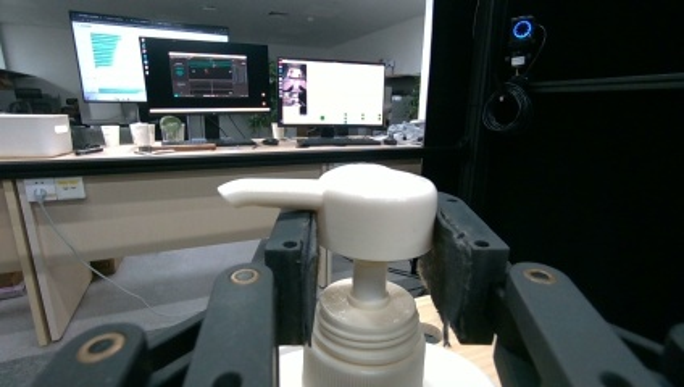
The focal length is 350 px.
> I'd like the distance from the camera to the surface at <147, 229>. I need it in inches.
Roughly 57.1 inches from the viewpoint.
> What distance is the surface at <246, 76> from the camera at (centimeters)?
178.4 centimeters from the camera.
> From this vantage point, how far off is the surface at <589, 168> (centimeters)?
That's 109.4 centimeters.
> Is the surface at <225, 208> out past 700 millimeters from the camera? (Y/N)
Y.
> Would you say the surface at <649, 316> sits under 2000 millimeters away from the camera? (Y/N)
Y.
